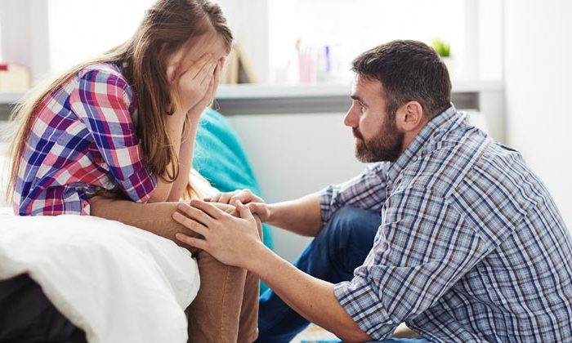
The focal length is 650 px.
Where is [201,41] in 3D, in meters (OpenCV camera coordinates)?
(-0.18, -0.28, 1.38)

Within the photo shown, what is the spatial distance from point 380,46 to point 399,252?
1.53ft

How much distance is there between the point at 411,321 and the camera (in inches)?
51.9

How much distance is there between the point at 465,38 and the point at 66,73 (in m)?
1.75

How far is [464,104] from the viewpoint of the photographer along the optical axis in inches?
97.7

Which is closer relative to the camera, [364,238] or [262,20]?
[364,238]

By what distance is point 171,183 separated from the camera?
1.40 m

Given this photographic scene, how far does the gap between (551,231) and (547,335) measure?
191 millimetres

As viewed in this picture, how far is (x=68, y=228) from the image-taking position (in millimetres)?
938

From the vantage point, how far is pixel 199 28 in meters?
1.37

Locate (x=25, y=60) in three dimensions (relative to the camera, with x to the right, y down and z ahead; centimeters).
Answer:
(-103, -44, 258)

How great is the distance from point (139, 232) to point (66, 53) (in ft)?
5.77

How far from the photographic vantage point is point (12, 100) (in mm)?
2342

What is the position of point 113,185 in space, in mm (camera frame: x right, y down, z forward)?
(-366, 30, 1387)

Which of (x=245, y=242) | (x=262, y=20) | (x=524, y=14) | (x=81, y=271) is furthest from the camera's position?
(x=262, y=20)

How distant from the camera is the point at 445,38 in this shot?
273 cm

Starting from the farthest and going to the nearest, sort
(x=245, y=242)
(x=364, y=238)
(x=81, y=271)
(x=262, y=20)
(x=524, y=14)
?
(x=262, y=20) → (x=524, y=14) → (x=364, y=238) → (x=245, y=242) → (x=81, y=271)

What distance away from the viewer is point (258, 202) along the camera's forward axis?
157cm

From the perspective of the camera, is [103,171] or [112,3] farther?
[112,3]

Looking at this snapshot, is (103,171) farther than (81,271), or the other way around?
(103,171)

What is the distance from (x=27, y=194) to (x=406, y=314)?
78cm

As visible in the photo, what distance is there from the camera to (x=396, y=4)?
8.84 ft

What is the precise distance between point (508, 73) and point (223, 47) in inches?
49.8
